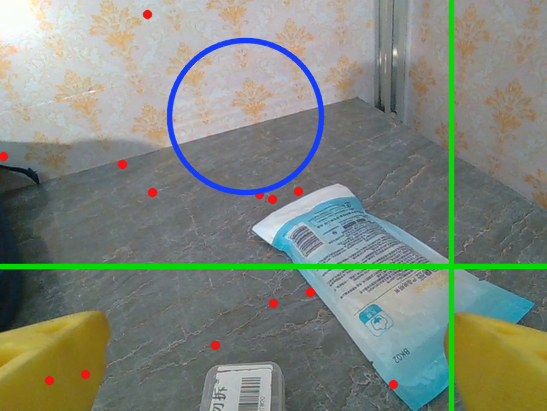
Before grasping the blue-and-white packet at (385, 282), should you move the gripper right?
yep
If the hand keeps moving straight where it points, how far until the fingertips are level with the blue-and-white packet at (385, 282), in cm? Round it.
10
